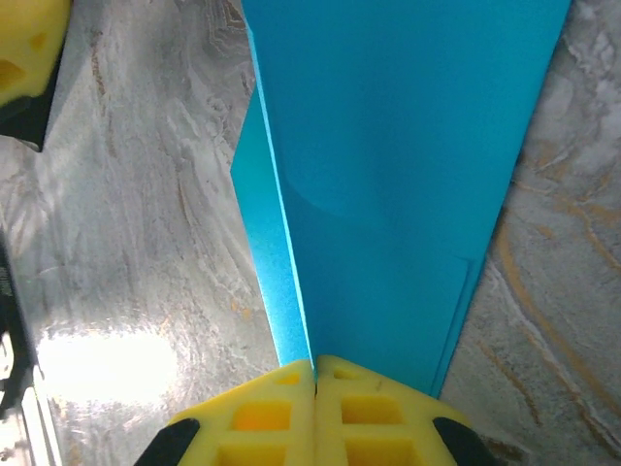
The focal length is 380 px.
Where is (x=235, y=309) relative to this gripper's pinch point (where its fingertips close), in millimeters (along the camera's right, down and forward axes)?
(-29, -8, 43)

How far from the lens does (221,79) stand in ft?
0.516

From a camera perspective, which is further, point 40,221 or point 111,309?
point 40,221

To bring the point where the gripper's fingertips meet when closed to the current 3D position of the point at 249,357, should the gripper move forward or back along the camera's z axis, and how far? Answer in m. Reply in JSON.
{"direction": "forward", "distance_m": 0.036}

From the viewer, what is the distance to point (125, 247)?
0.654 ft

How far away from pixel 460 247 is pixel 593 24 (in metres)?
0.051

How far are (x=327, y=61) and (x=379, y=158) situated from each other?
2.6 centimetres

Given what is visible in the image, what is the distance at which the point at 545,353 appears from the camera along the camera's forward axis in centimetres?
7.4

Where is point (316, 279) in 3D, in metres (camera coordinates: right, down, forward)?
(0.001, 0.011, 0.091)

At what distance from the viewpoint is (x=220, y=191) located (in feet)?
0.491

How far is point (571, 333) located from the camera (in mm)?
72

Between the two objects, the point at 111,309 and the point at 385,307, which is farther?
the point at 111,309

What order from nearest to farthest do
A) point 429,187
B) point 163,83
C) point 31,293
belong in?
point 429,187, point 163,83, point 31,293

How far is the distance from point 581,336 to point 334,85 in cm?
7.3

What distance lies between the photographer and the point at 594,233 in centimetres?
7.1

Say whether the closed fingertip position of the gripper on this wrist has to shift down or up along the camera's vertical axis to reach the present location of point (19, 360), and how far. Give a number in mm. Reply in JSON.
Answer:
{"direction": "down", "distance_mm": 62}

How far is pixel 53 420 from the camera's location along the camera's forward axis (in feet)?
0.790

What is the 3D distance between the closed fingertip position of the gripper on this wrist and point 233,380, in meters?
0.052

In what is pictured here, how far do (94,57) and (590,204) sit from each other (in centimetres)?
30.4

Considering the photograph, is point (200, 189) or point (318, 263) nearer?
point (318, 263)

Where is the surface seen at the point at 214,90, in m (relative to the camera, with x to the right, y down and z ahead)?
(-0.041, -0.060, 0.160)

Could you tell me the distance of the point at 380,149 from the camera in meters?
0.088

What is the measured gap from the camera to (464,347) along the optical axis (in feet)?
0.276

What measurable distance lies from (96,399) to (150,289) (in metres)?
0.081

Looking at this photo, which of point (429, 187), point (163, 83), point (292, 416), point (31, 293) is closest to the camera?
point (292, 416)

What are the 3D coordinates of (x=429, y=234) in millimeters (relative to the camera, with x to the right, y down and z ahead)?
(27, 0, 86)

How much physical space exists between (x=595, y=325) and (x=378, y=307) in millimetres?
42
